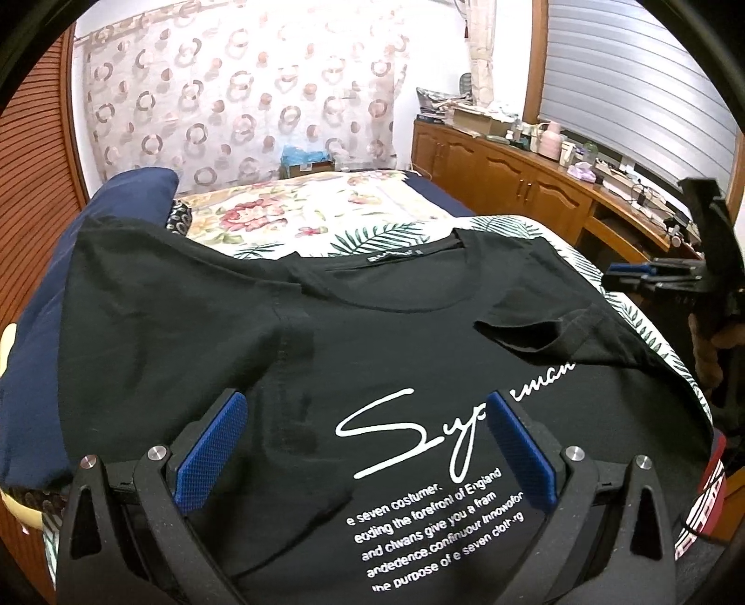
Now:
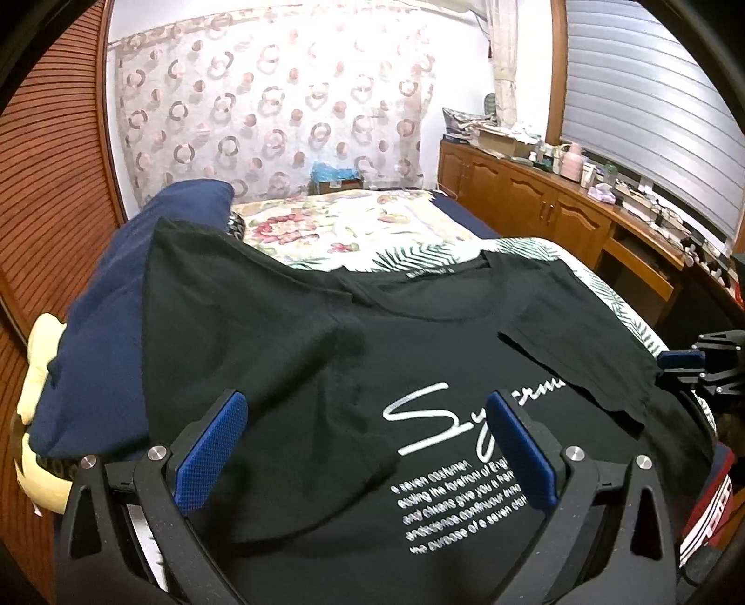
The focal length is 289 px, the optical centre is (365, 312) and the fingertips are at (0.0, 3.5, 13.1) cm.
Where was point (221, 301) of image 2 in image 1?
[146, 306]
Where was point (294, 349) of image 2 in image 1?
[228, 358]
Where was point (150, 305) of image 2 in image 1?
[68, 319]
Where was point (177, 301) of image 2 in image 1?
[97, 311]
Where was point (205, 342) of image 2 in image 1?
[125, 357]
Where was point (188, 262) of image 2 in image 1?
[110, 264]
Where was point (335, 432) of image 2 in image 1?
[276, 457]
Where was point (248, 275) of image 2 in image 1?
[180, 272]
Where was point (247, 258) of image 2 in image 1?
[180, 252]
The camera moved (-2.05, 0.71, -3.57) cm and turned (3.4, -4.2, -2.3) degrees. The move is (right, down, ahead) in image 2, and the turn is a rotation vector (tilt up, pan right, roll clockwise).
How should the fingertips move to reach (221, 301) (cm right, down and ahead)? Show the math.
Same point in image 1: (146, 306)
Lens distortion: too large to triangulate
Depth by eye ≈ 17.0 cm
Right of the camera ≈ -9.3 cm
Down from the camera ≈ -0.7 cm
From the fingertips = (right, down, depth) - fingertips = (-9.3, -0.7, 17.0) - (0.0, 3.5, 13.1) = (-9.3, -4.2, 3.9) cm
If I closed now, would that point be between the fingertips? no
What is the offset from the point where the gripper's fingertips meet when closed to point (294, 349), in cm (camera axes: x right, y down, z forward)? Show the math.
Same point in image 1: (228, 358)
Lens distortion: too large to triangulate
Depth by eye ≈ 18.7 cm
Right of the camera = (x - centre x) × depth / focal length = (294 - 365) × 18.7 / 289 = -4.6 cm
Down from the camera = (y - centre y) × depth / focal length = (349 - 312) × 18.7 / 289 = 2.4 cm
From the fingertips = (right, down, depth) - fingertips = (-4.6, 2.4, 18.7) - (0.0, 3.5, 13.1) = (-4.6, -1.1, 5.6) cm
If I closed now, would that point be between the fingertips? no
